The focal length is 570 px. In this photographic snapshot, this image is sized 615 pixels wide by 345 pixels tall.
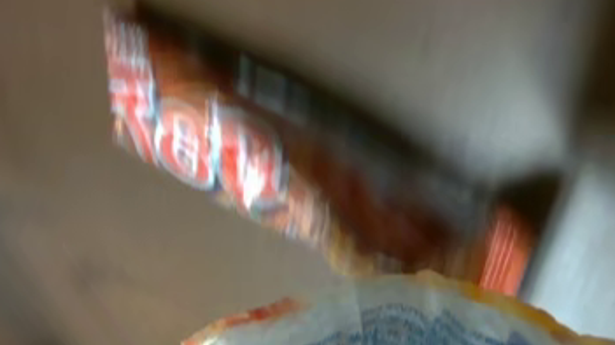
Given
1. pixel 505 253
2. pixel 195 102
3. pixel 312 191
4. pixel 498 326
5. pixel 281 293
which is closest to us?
pixel 498 326

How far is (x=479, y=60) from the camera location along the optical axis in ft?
0.480

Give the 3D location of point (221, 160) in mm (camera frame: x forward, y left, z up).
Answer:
(206, 29, 4)

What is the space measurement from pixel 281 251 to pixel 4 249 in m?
0.243

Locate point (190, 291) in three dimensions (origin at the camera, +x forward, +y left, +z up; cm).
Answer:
(27.7, 5.4, -5.7)

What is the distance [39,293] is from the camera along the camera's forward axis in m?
0.385

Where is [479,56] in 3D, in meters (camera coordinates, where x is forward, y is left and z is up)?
(0.146, -0.045, 0.030)

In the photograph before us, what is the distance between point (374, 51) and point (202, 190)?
10.5 cm

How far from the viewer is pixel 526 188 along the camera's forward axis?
150 mm

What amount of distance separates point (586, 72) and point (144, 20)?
156mm

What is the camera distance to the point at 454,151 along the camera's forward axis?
16.1cm

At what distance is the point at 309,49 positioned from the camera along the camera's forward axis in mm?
179

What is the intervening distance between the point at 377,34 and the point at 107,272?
8.69 inches

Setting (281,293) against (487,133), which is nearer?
(487,133)

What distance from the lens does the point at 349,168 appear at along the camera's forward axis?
18.0 cm

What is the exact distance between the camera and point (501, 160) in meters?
0.152

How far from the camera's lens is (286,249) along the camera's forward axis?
22.2 cm

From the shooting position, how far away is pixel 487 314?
0.064 meters

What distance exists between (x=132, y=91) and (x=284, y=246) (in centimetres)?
8.3

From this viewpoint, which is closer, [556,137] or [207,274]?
[556,137]

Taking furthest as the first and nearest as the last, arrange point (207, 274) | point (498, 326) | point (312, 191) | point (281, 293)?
point (207, 274), point (281, 293), point (312, 191), point (498, 326)

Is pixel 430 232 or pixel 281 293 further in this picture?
pixel 281 293

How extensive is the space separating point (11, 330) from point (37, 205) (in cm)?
16.3
